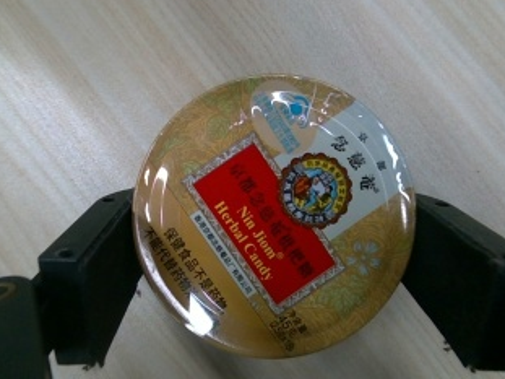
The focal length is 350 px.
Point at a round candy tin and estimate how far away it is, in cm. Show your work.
Pixel: (275, 196)
Edges: (273, 75), (273, 357)
Size in pixels = 357 - 75 = 282 px
Physical size: about 6.4 cm
Distance = focal length * physical size / size in pixels = 350 * 6.4 / 282 = 7.9 cm
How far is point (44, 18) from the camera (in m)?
0.11
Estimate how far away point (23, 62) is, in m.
0.11
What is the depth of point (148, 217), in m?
0.07
